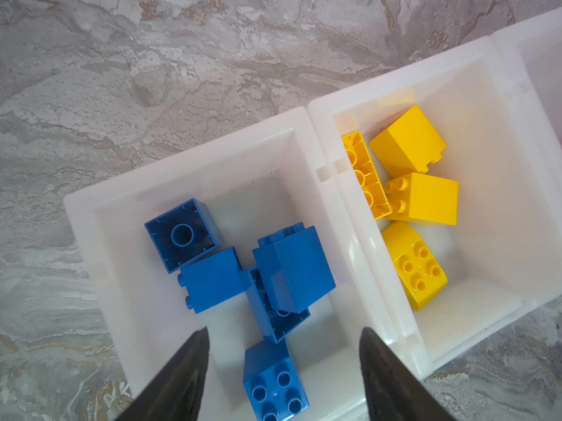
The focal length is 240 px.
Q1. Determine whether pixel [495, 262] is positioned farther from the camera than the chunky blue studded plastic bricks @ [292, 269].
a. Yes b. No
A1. a. Yes

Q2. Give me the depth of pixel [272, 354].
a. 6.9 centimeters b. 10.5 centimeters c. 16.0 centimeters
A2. c. 16.0 centimeters

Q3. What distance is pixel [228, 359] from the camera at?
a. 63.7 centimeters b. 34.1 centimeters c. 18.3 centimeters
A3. c. 18.3 centimeters

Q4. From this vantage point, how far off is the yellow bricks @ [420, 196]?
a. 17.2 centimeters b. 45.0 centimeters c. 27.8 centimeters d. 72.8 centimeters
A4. a. 17.2 centimeters

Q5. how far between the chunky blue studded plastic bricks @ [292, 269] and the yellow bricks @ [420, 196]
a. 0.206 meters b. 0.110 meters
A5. b. 0.110 meters

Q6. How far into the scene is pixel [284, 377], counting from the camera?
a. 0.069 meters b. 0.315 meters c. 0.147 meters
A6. c. 0.147 meters

